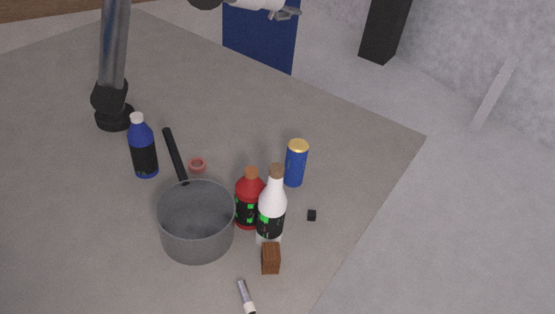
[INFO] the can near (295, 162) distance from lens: 95.2 cm
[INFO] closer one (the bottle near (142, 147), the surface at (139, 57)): The bottle near (142, 147)
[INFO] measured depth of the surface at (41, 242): 83.3 cm
